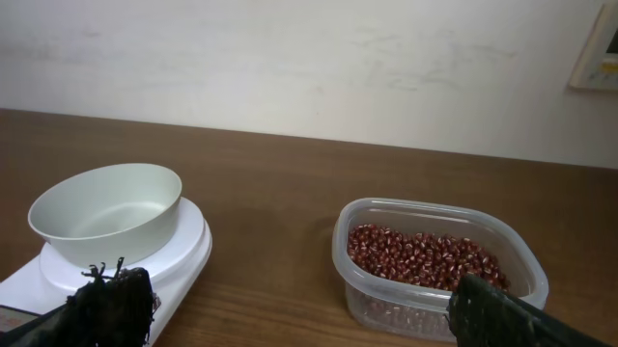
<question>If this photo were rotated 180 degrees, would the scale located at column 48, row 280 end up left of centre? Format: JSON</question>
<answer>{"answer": "no"}</answer>
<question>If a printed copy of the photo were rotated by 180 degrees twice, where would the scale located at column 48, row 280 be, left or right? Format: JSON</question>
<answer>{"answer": "left"}</answer>
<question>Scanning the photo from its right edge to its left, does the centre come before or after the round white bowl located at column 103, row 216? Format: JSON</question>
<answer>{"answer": "before"}</answer>
